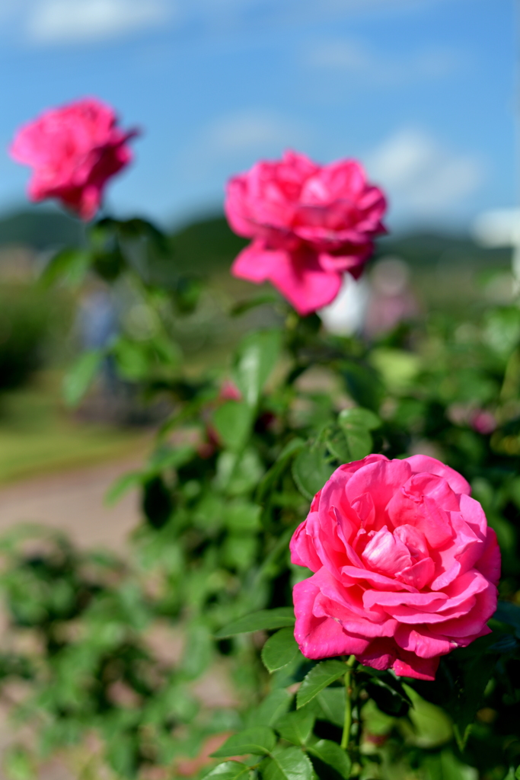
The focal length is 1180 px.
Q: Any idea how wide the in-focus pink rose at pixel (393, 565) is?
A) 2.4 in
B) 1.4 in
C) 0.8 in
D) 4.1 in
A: D) 4.1 in
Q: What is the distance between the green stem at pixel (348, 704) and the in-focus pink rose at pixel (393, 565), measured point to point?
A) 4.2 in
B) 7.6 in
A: A) 4.2 in
